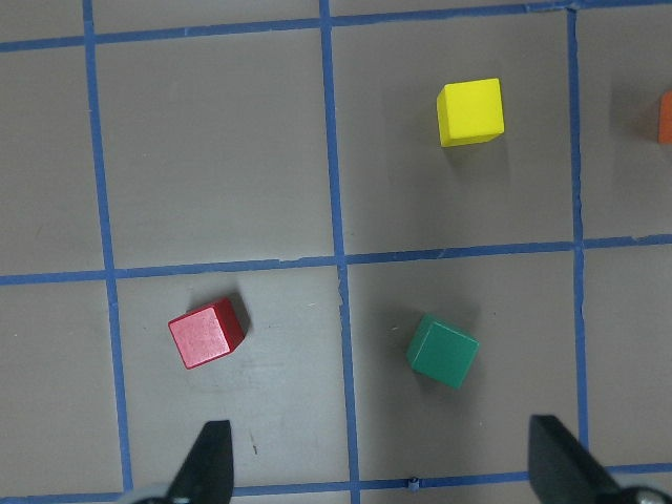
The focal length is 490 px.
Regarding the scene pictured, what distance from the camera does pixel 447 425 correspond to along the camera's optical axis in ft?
1.657

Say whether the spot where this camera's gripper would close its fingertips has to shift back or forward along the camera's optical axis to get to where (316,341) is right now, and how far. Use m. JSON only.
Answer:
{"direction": "forward", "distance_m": 0.343}

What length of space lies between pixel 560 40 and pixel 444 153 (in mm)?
159

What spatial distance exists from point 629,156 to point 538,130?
0.312ft

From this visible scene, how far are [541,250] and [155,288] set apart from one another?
1.304ft

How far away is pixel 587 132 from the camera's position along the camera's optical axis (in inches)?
19.09

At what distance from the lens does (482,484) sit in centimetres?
50.8

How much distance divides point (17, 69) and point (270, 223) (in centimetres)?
30.2

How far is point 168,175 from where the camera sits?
1.631 feet

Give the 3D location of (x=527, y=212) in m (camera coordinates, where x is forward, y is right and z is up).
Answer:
(0.491, 0.189, 0.039)

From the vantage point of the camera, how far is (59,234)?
503mm

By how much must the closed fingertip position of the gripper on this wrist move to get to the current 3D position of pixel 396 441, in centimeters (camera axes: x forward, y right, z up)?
(34.7, 4.6, -14.0)

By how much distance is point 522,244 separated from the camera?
49.3 centimetres

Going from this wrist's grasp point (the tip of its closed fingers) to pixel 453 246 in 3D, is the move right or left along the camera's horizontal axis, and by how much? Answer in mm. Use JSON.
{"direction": "right", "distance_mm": 103}

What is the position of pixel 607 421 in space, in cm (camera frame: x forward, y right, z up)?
(50.1, 27.6, -17.6)

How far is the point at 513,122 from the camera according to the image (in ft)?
1.595

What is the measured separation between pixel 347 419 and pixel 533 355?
0.669ft

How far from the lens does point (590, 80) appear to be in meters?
0.482

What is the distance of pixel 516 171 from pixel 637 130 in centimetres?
12.7

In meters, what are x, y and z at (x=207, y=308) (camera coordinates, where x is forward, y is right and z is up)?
(0.456, -0.125, -0.053)

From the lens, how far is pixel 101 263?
50.4 cm

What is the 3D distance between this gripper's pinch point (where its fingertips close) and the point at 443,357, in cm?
30.3
